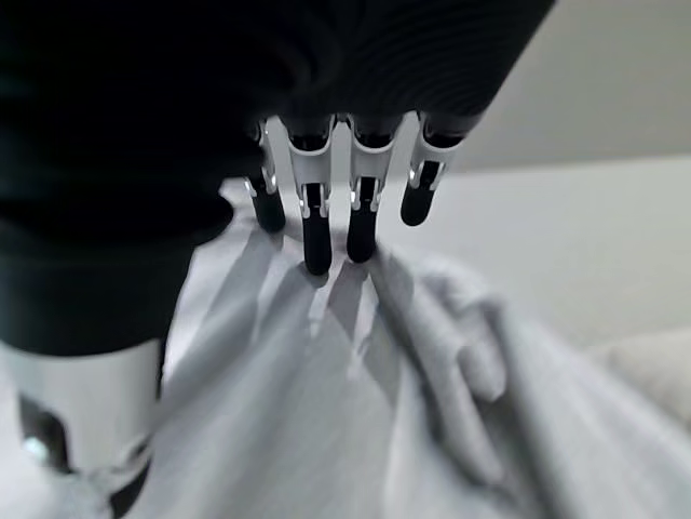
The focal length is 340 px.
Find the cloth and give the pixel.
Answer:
[356, 411]

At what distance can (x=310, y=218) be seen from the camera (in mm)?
153

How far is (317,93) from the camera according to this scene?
0.231 ft

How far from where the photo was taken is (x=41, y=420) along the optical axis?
0.061m

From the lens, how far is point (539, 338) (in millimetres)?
154

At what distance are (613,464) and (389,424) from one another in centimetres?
8.6

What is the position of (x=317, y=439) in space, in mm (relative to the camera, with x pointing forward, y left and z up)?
(144, 5, -69)

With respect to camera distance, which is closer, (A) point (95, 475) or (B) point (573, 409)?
(A) point (95, 475)

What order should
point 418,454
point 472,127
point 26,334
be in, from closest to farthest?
point 26,334 < point 472,127 < point 418,454

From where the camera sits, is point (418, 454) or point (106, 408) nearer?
point (106, 408)

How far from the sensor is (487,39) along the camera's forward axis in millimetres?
64

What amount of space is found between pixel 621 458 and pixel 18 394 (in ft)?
0.620

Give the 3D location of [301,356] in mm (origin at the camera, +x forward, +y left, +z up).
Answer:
(166, 13, -39)

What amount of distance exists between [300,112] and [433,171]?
74 mm

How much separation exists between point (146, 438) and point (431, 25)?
0.101 m

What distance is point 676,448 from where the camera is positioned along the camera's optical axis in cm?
13.1

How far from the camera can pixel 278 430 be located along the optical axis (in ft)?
0.482

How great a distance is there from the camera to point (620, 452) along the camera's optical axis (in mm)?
132
